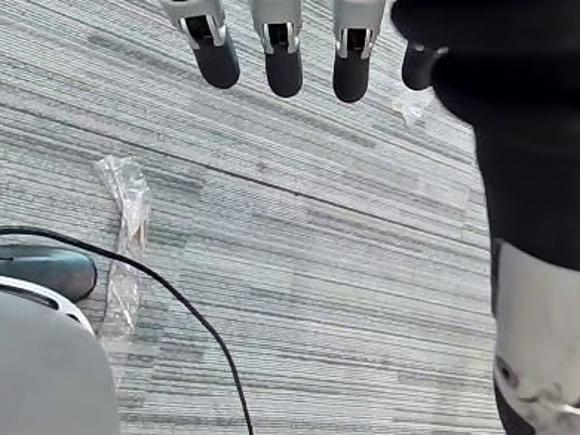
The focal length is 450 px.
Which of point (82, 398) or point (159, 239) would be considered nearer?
point (82, 398)

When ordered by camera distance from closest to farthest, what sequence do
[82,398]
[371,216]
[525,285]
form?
[525,285] < [82,398] < [371,216]

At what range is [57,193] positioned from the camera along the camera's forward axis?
0.570 metres

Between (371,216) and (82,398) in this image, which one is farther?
(371,216)

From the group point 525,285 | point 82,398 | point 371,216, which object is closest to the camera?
point 525,285

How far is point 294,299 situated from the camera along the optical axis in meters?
0.690

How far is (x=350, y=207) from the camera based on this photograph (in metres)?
0.725

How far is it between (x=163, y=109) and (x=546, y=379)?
0.604m

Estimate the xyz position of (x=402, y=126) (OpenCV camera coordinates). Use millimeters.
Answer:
(199, -160, 764)

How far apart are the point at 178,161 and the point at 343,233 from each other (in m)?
0.278

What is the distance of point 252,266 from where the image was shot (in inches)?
26.15

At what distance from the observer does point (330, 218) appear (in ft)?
2.332

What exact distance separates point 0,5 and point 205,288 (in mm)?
427

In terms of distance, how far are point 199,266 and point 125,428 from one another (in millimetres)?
213

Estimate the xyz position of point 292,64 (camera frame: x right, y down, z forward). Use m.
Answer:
(0.001, -0.061, 0.176)

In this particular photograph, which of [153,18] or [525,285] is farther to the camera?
[153,18]

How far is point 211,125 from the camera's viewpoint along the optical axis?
63.6cm

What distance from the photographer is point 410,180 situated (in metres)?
0.770

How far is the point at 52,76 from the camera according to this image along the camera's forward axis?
0.564 m

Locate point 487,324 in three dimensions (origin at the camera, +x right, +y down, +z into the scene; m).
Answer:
(0.373, 0.201, 0.836)

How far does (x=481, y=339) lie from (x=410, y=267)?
0.697 feet

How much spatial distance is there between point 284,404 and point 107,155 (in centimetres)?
43.0

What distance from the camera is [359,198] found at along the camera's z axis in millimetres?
731
